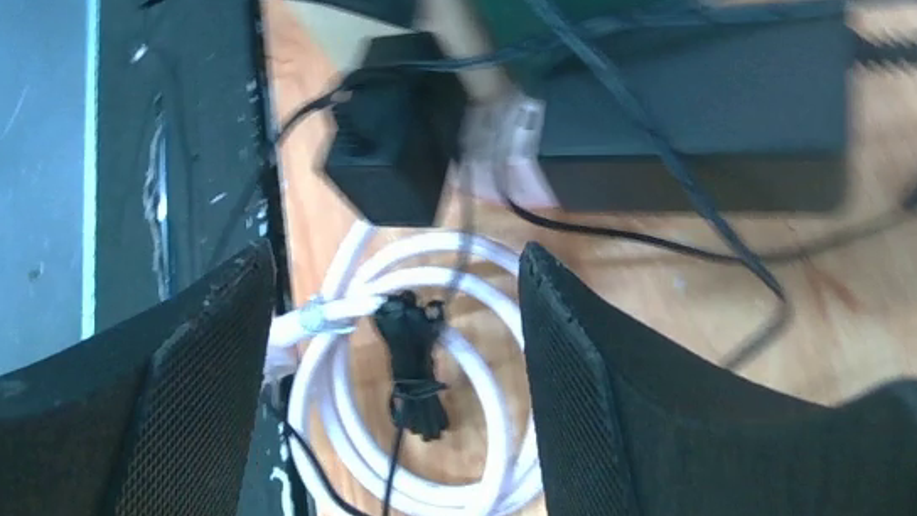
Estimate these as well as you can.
Would the fingertips undershoot the black plug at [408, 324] if the gripper advanced 7.7 cm? (yes/no) Answer: no
Tell me: does a rightward step of the gripper take it toward the larger black adapter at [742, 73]? (yes/no) Answer: yes
quick one: in the image, would the black plug go down or up to get to the larger black adapter? Answer: up
Imagine someone sliding the larger black adapter over to the black plug. Right or left, in the image? Answer: left
Would 2 cm of travel straight ahead put the fingertips further forward than the larger black adapter? (yes/no) Answer: no
